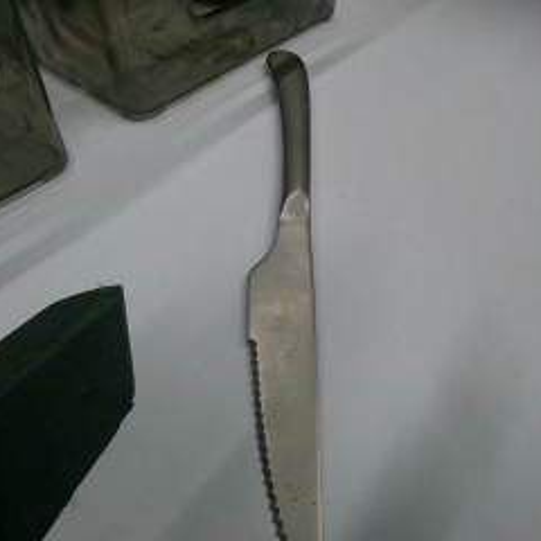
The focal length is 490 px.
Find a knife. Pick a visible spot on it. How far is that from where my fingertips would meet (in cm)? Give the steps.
Where the fingertips would meet: at (366, 303), depth ≈ 11.4 cm
Knife: at (287, 339), depth ≈ 14.7 cm
Forward = object depth − fingertip depth = 14.7 − 11.4 = 3.3 cm
Right of the fingertips ≈ -2.1 cm
Down from the fingertips ≈ 1.3 cm
Total distance = √(forward² + right² + down²) = √(3.3² + (-2.1)² + 1.3²) = 4.1 cm
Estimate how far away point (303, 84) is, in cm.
23.1
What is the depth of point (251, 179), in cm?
19.2
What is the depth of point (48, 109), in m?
0.168
